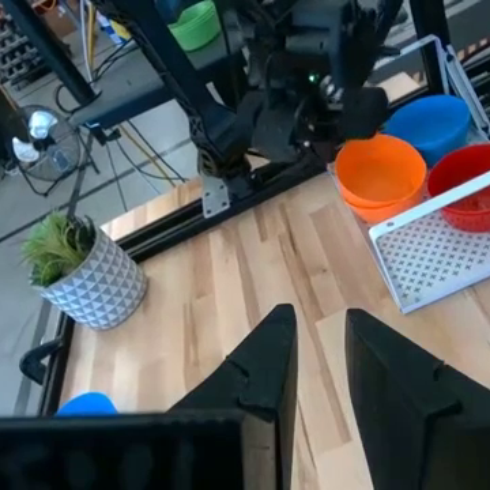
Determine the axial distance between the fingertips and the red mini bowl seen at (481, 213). About 15 in, forward only.
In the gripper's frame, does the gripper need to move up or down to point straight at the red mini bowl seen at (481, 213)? To aim directly at the red mini bowl seen at (481, 213), the end effector must shift, in its own frame, down.
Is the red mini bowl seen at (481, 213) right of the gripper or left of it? For the red mini bowl seen at (481, 213), it's right.
